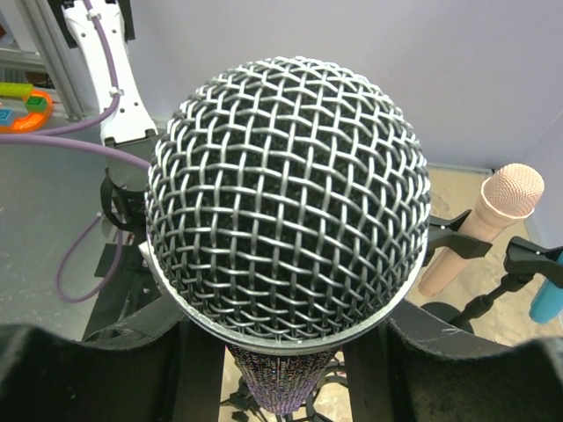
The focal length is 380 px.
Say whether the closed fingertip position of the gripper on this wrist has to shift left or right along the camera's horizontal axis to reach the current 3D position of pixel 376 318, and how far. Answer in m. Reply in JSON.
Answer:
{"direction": "right", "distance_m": 0.019}

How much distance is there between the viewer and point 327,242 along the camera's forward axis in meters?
0.07

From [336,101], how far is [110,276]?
2.181ft

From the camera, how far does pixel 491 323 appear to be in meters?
0.66

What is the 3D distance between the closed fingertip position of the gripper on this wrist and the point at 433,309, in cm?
58.7

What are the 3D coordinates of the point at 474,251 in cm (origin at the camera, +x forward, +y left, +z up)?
(40.0, -20.5, -4.4)

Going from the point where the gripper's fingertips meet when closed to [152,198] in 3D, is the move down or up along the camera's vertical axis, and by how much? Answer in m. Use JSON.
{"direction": "up", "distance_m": 0.031}

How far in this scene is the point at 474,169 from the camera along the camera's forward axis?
0.91m

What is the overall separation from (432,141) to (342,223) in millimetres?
901

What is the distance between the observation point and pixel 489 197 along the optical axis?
1.148ft

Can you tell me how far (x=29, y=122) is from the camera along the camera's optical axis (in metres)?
0.82

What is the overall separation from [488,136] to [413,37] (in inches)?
12.69

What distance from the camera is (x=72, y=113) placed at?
2.832 feet

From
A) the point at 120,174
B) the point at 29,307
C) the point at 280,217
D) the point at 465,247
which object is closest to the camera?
the point at 280,217

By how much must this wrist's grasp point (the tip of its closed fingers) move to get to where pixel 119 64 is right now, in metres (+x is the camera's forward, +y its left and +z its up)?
(0.306, 0.192, 0.201)

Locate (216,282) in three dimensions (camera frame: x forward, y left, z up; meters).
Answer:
(0.072, 0.012, -0.014)

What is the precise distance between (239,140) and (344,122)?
20 millimetres

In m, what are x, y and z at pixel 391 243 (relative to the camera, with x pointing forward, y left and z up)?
(0.075, -0.022, -0.007)

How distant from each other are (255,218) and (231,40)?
73.9 cm

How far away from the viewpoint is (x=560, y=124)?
79.2cm

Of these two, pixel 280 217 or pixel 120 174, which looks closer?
pixel 280 217

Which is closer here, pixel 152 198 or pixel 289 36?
pixel 152 198

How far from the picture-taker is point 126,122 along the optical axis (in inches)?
17.50

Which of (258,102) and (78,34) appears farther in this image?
(78,34)

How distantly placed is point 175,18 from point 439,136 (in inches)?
24.01

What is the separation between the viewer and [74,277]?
646mm

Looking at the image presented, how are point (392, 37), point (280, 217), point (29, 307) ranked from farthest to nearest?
point (392, 37) → point (29, 307) → point (280, 217)
